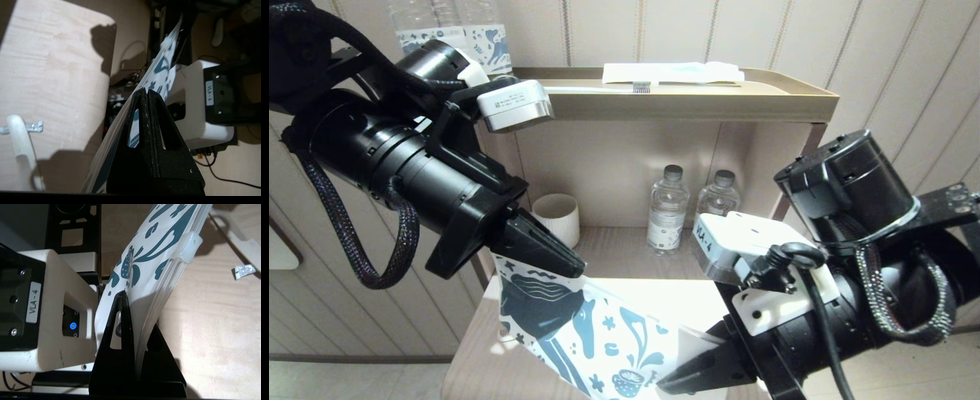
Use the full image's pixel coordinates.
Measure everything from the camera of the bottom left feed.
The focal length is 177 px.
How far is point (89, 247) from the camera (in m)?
0.437
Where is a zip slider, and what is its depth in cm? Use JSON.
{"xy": [190, 247], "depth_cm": 6.8}
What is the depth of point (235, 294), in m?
0.258
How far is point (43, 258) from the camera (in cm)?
18.8
